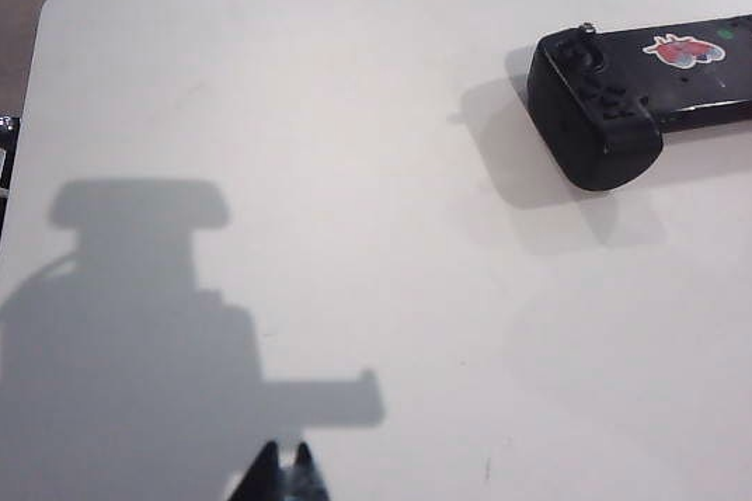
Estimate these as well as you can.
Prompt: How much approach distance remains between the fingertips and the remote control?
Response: 11.3 inches

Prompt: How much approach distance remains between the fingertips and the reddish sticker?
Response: 13.4 inches

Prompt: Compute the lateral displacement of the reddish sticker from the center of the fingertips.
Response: right 8.6 inches

